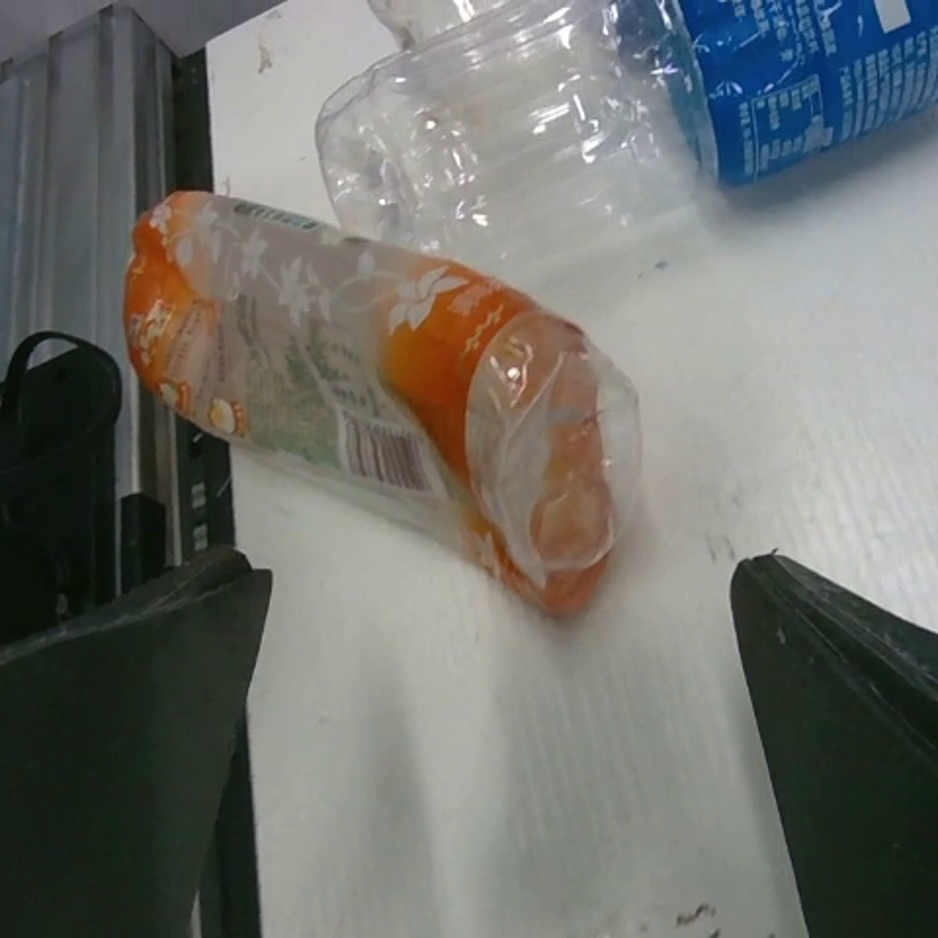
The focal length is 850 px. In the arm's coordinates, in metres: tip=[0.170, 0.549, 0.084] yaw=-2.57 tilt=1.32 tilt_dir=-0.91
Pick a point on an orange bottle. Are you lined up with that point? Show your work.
Orange bottle: pixel (333, 346)
Going straight down, the gripper lands at: (596, 654)
Gap right in the image ≈ -0.045 m
Gap up in the image ≈ 0.061 m
Image right, in the arm's axes = (cos(yaw), sin(yaw)) = (cos(-2.57), sin(-2.57)) = (-0.841, -0.541)
Image up, in the arm's axes = (-sin(yaw), cos(yaw)) = (0.541, -0.841)
Move = gap right * image right + gap up * image up = -0.045 * (-0.841, -0.541) + 0.061 * (0.541, -0.841) = (0.071, -0.027) m
Goal = tip + move = (0.170, 0.549) + (0.071, -0.027) = (0.241, 0.522) m
Length of the move = sqrt(0.071^2 + (-0.027)^2) = 0.076 m
Lined up (within 0.02 m)? 0.076 >= 0.02, so no
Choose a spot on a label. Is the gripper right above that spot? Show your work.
Label: pixel (821, 69)
Going straight down, the gripper lands at: (596, 654)
Gap right in the image ≈ 0.072 m
Gap up in the image ≈ 0.125 m
Image right, in the arm's axes = (cos(yaw), sin(yaw)) = (cos(-2.57), sin(-2.57)) = (-0.841, -0.541)
Image up, in the arm's axes = (-sin(yaw), cos(yaw)) = (0.541, -0.841)
Move = gap right * image right + gap up * image up = 0.072 * (-0.841, -0.541) + 0.125 * (0.541, -0.841) = (0.007, -0.144) m
Goal = tip + move = (0.170, 0.549) + (0.007, -0.144) = (0.177, 0.405) m
Length of the move = sqrt(0.007^2 + (-0.144)^2) = 0.144 m
Lined up (within 0.02 m)? 0.144 >= 0.02, so no
